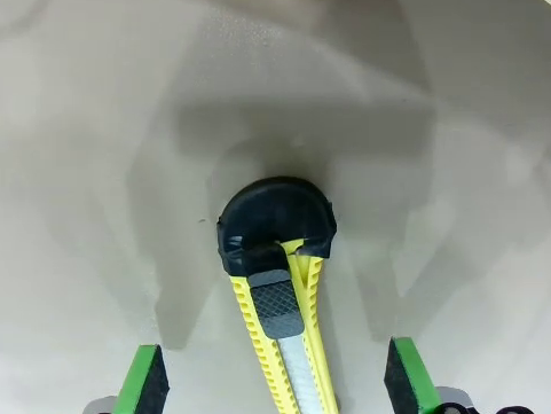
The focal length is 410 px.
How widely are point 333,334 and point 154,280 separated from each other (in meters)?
0.071

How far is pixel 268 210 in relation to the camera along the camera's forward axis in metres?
0.126

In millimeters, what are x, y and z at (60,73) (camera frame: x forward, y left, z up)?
(119, 70, 45)

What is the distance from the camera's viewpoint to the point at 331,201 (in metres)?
0.135

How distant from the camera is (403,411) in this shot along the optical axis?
120mm

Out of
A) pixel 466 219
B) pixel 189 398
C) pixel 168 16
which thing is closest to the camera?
pixel 168 16

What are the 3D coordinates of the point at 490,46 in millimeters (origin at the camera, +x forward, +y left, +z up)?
(117, -71, 54)

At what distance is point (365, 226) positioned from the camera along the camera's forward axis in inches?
5.43

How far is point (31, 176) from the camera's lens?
0.428 feet

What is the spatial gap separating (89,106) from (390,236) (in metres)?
0.110

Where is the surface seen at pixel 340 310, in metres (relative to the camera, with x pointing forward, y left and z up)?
(0.149, -0.024, -0.038)

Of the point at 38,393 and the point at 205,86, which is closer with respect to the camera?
the point at 205,86

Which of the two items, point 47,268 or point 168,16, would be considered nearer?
point 168,16

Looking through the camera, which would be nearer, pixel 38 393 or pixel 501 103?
pixel 501 103

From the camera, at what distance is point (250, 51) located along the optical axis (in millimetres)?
119

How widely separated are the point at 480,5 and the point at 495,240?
8.4 cm

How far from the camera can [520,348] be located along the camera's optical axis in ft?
0.519

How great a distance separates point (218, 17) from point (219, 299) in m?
0.096

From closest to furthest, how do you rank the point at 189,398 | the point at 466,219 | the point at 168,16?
the point at 168,16, the point at 466,219, the point at 189,398

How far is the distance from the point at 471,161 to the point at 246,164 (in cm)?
7.6

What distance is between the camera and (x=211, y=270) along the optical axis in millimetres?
143

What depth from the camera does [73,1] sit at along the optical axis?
11.2 centimetres
